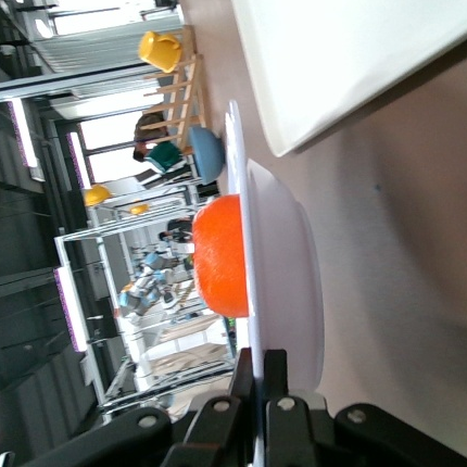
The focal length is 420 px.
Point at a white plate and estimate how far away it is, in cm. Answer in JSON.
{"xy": [284, 282], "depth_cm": 17.6}
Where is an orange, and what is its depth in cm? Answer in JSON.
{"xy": [218, 244], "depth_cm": 20.2}
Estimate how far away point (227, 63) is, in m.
0.613
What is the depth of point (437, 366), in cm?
21.5
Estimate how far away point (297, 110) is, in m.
0.327
